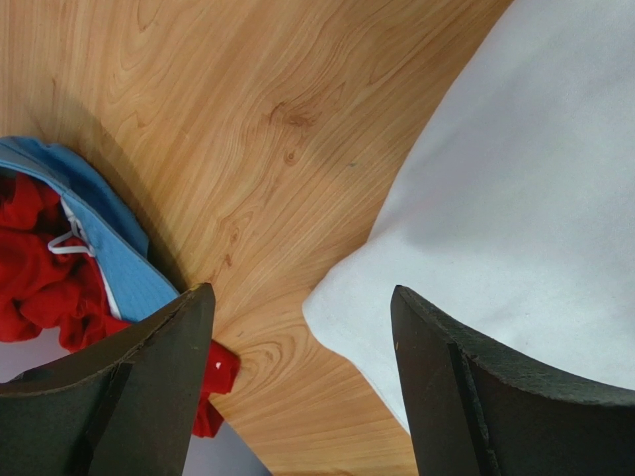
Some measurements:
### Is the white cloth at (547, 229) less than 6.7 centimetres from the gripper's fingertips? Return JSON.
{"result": false}

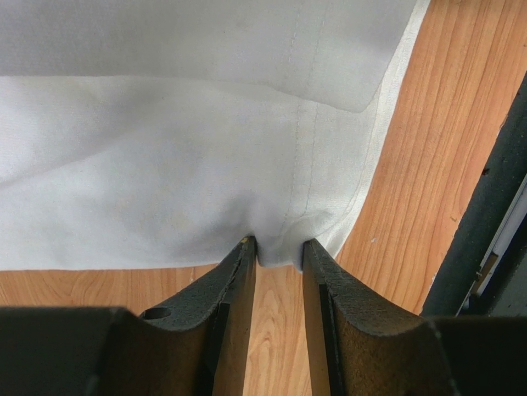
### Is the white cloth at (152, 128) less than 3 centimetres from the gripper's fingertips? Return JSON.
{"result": false}

